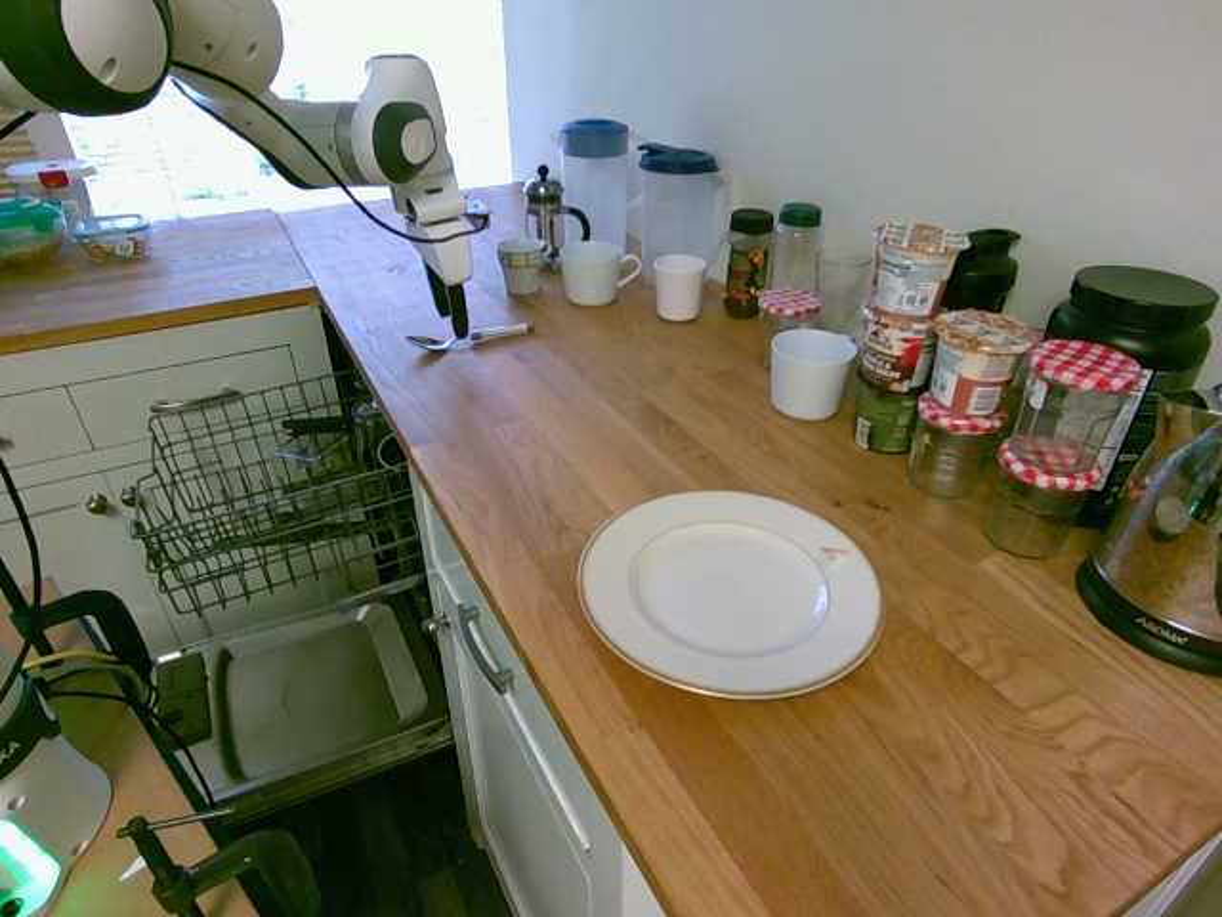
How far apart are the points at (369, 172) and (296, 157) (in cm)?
8.6
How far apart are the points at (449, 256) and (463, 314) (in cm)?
10.8
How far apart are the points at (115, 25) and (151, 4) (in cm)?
3.6
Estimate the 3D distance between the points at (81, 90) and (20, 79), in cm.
3.2
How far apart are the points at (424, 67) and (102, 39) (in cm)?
48.2
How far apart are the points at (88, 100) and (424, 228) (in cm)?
46.5
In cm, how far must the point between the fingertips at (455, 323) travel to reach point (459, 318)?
6.0
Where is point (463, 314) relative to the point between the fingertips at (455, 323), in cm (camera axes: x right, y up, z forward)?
2.3, 0.2, -5.9
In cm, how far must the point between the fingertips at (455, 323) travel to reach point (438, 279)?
6.8
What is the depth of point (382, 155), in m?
0.796
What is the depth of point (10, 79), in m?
0.437
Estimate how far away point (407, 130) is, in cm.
80.9
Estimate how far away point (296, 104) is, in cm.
81.6
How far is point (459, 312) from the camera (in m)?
0.998
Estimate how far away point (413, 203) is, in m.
0.891
